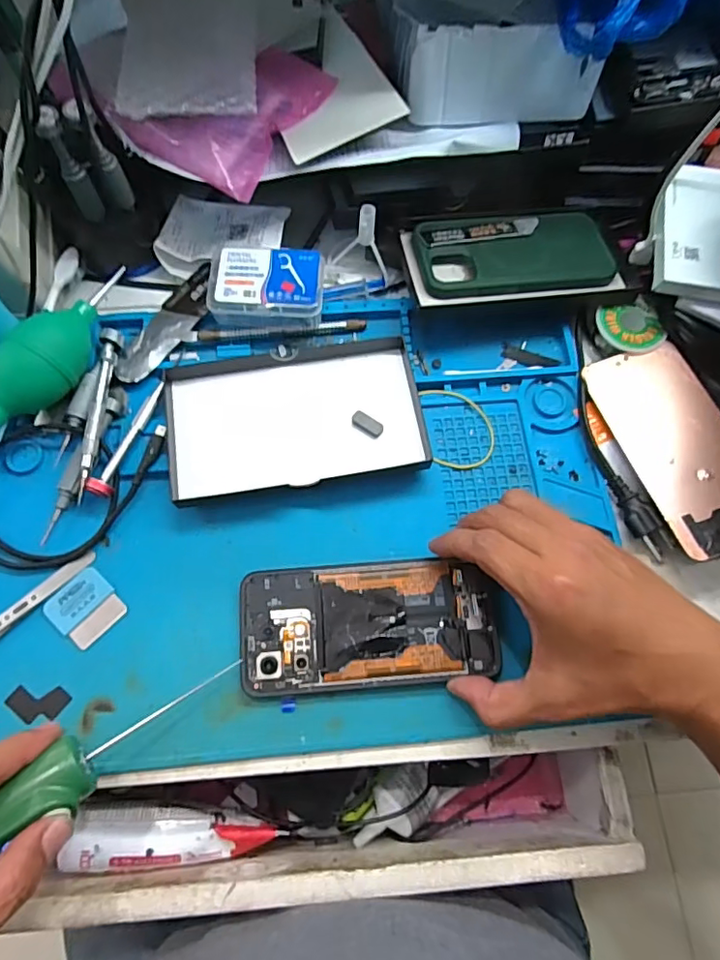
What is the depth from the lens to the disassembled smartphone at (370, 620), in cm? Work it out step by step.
Opposite edges: (240, 638), (494, 614)
True span across the view ≈ 16.1 cm
Apparent span = √((494 - 240)² + (638 - 614)²) = 255 px
Focal length ≈ 540 px
Distance = focal length · true span / apparent span = 540 · 16.1 / 255 = 34.1 cm
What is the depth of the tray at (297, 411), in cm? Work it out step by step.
Opposite edges: (167, 440), (420, 406)
True span across the view ≈ 18.4 cm
Apparent span = √((420 - 167)² + (440 - 406)²) = 255 px
Distance = focal length · true span / apparent span = 540 · 18.4 / 255 = 39.0 cm
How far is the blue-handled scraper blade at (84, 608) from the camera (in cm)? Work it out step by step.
Opposite edges: (58, 632), (111, 585)
True span across the view ≈ 4.5 cm
Apparent span = √((111 - 58)² + (632 - 585)²) = 71 px
Distance = focal length · true span / apparent span = 540 · 4.5 / 71 = 34.2 cm
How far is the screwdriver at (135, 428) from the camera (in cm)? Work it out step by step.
Opposite edges: (163, 385), (86, 491)
True span across the view ≈ 9.1 cm
Apparent span = √((163 - 86)² + (491 - 385)²) = 131 px
Distance = focal length · true span / apparent span = 540 · 9.1 / 131 = 37.5 cm
